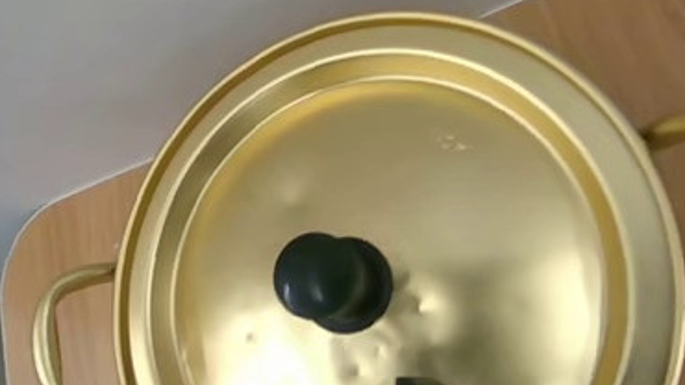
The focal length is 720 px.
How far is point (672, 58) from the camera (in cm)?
25.2
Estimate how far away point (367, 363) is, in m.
0.209
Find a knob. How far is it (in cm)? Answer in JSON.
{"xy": [332, 278], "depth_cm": 19.0}
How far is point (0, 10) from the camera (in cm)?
22.7
